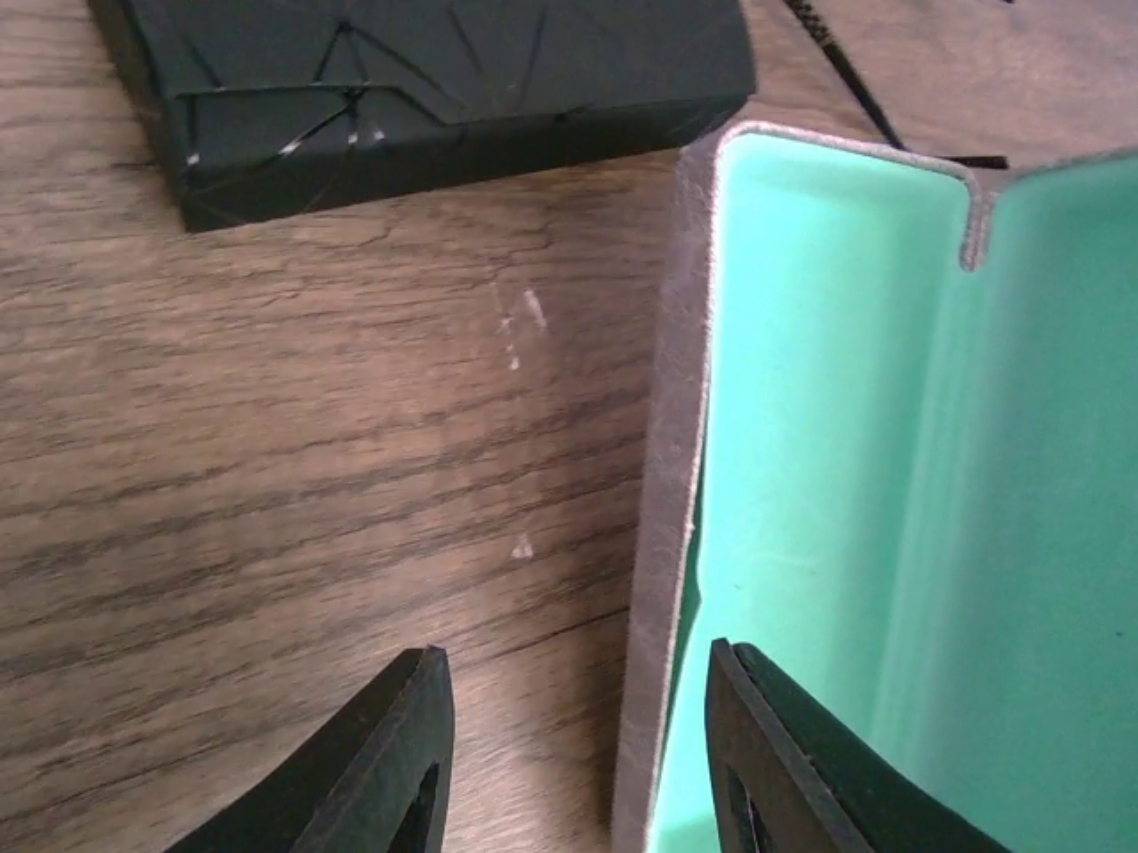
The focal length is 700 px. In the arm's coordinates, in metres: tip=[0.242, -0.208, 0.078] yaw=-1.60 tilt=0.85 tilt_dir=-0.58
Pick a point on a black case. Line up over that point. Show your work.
Black case: at (281, 107)
Spot straight below the gripper: (420, 662)
Offset right in the image ≈ -0.043 m
Offset up in the image ≈ 0.103 m
Image right, in the arm's axes = (cos(yaw), sin(yaw)) = (cos(-1.60), sin(-1.60)) = (-0.029, -1.000)
Image up, in the arm's axes = (-sin(yaw), cos(yaw)) = (1.000, -0.029)
Move = offset right × image right + offset up × image up = -0.043 × (-0.029, -1.000) + 0.103 × (1.000, -0.029) = (0.104, 0.040) m
Target = tip + move = (0.242, -0.208) + (0.104, 0.040) = (0.346, -0.168) m
Length of the move = √(0.104² + 0.040²) = 0.111 m
Lined up before moving (within 0.02 m)? 0.111 ≥ 0.02, so no
